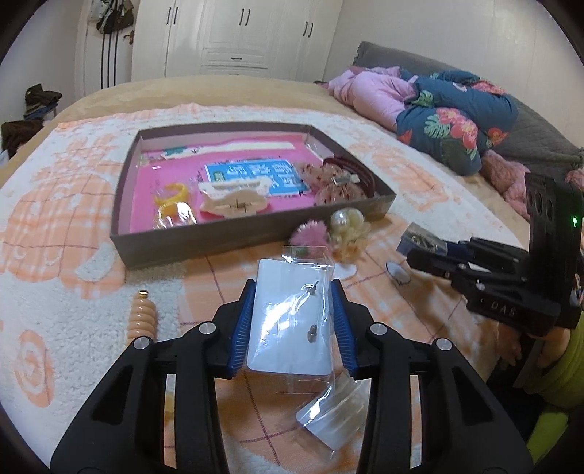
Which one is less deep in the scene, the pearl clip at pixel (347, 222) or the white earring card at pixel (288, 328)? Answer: the white earring card
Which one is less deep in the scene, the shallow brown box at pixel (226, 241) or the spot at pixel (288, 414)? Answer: the spot at pixel (288, 414)
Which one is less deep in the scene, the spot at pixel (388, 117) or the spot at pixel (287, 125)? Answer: the spot at pixel (287, 125)
